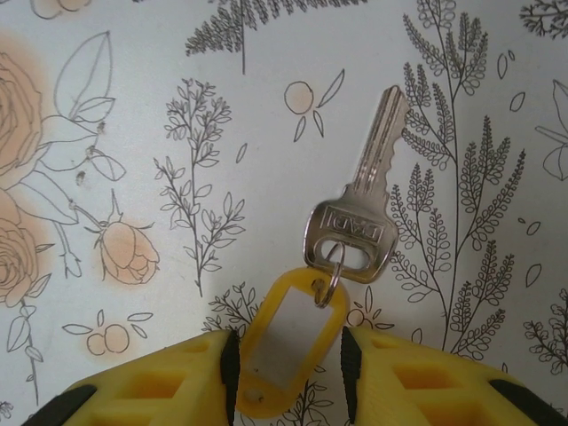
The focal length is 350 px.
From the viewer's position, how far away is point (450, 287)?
98 mm

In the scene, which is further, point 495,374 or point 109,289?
point 109,289

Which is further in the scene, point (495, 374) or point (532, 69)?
point (532, 69)

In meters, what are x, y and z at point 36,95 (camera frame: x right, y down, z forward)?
(-0.069, -0.033, 0.095)

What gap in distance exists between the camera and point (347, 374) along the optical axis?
8.7 cm

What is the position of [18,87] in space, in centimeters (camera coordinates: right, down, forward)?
(-7.4, -3.5, 9.5)

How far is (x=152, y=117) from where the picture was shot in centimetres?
9.5

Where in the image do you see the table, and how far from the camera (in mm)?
(133,133), 95 mm

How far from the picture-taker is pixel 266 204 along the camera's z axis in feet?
0.316

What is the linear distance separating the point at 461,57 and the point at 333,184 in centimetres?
4.7

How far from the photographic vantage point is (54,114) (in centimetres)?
9.5

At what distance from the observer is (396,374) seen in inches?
2.69

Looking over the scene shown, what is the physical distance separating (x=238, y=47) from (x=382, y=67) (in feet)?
0.128

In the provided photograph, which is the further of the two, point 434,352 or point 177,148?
point 177,148

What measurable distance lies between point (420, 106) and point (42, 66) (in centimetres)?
10.4

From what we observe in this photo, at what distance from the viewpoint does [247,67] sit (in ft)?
0.304

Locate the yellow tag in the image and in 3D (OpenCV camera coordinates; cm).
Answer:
(285, 343), at (0.0, 3.8, 10.0)

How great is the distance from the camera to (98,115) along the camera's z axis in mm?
95
